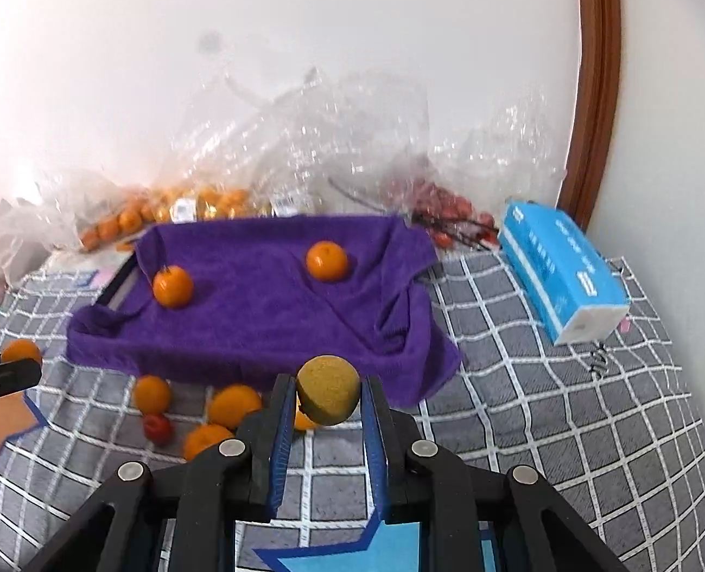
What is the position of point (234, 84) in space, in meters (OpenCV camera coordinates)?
(-0.140, -0.250, 0.339)

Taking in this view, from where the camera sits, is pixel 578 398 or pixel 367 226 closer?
pixel 578 398

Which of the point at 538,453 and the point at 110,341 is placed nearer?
the point at 538,453

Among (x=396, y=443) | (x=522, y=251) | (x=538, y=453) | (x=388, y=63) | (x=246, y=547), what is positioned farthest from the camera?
(x=388, y=63)

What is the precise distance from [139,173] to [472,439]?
0.631 meters

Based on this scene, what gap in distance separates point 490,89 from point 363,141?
0.265 metres

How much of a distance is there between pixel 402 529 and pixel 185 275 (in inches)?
11.79

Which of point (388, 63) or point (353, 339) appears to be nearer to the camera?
point (353, 339)

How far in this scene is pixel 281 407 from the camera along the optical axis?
0.285 feet

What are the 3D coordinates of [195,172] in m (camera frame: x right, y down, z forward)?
(-0.224, -0.168, 0.428)

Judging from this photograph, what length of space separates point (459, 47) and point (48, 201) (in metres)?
0.627

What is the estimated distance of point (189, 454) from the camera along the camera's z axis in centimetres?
18.0

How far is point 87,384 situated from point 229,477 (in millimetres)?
294

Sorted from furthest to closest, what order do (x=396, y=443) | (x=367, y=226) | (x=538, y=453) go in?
(x=367, y=226)
(x=538, y=453)
(x=396, y=443)

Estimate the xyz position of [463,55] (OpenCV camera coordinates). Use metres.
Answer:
(0.171, -0.343, 0.393)

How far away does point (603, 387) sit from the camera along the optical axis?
0.738 feet

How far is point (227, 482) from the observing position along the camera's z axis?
5.9cm

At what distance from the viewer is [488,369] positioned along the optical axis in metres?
0.257

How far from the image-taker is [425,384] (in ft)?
0.787

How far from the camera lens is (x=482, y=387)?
0.244 m

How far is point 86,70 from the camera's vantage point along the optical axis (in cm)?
34.4

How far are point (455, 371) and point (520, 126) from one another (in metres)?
0.344

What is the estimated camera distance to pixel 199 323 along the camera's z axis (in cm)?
29.9
